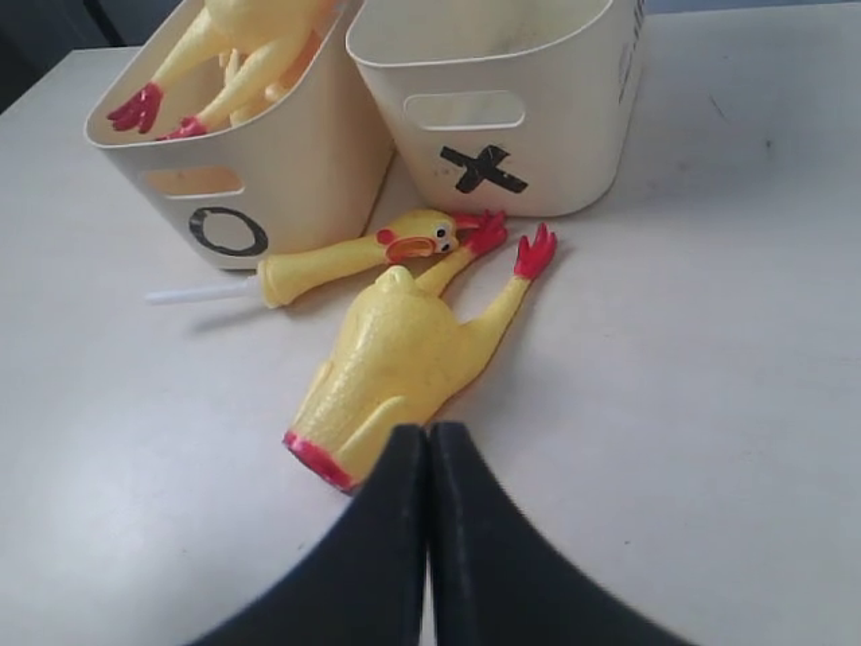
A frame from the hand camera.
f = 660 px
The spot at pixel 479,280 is zero millimetres above the table.
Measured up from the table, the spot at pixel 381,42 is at one hundred twenty millimetres.
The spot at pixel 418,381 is forty-six millimetres above the table.
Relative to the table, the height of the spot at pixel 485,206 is seventeen millimetres.
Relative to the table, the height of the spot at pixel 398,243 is thirty-three millimetres.
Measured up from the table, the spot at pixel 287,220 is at fifty-nine millimetres.
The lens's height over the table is three hundred forty-six millimetres.
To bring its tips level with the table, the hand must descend two hundred thirty-eight millimetres.
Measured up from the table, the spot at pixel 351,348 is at sixty-six millimetres.
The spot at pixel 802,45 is zero millimetres above the table.
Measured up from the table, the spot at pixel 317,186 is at seventy-one millimetres.
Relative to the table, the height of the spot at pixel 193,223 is sixty-five millimetres.
